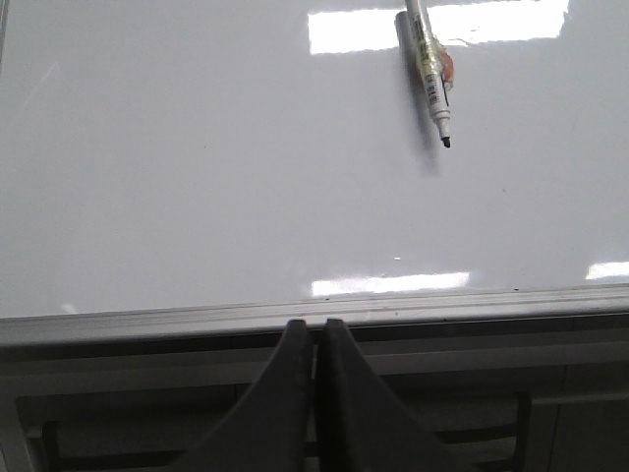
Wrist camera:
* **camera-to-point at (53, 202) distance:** 34.4 cm.
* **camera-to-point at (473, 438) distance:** 41.0 cm.
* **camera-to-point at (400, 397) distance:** 39.7 cm.
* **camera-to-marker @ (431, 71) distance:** 35.8 cm.
